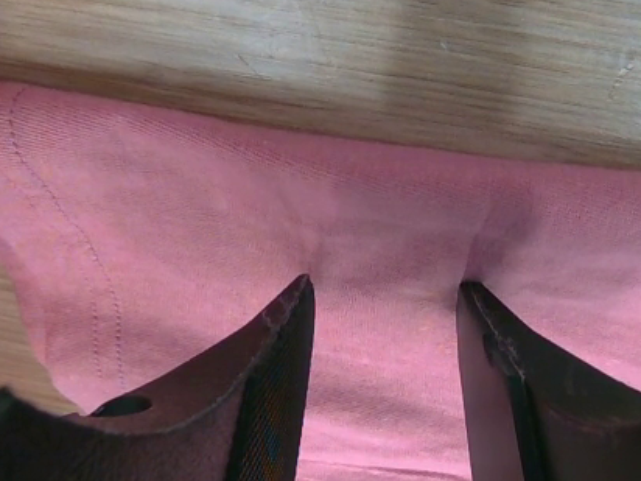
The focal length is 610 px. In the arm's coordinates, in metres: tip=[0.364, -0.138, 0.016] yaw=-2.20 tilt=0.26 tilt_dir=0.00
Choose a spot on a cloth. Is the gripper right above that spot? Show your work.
Cloth: pixel (147, 228)
Spot straight below the gripper: (392, 278)
Gap right in the image: about -0.061 m
Gap up in the image: about 0.010 m
Image right, in the arm's axes = (cos(yaw), sin(yaw)) = (cos(-2.20), sin(-2.20)) = (-0.589, -0.808)
Image up, in the arm's axes = (-sin(yaw), cos(yaw)) = (0.808, -0.589)
Move = gap right * image right + gap up * image up = -0.061 * (-0.589, -0.808) + 0.010 * (0.808, -0.589) = (0.044, 0.043) m
New position = tip + move = (0.364, -0.138) + (0.044, 0.043) = (0.408, -0.095) m
Distance to move = sqrt(0.044^2 + 0.043^2) = 0.062 m
Lined up (within 0.02 m)? 0.062 >= 0.02, so no
